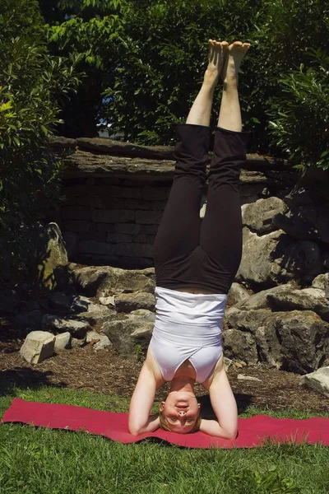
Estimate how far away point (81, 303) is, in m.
9.852
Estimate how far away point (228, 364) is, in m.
7.758
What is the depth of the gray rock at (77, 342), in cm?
844.5
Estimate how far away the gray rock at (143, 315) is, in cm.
884.4
